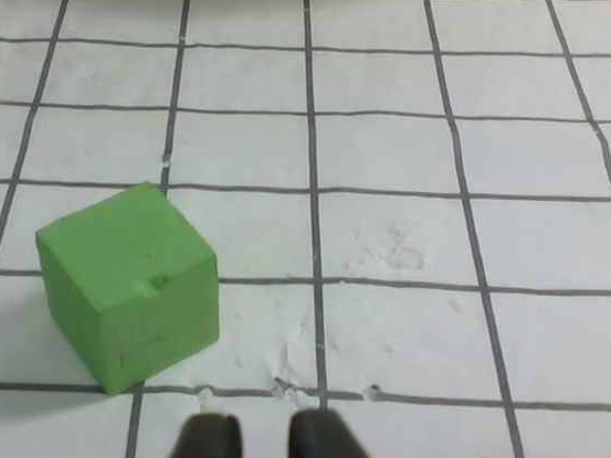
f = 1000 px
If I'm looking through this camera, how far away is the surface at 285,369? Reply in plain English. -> Close to 27.1cm.
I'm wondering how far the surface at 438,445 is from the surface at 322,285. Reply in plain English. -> They're about 6.0cm apart.
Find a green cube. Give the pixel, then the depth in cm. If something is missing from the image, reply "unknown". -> 130,286, 24.1cm
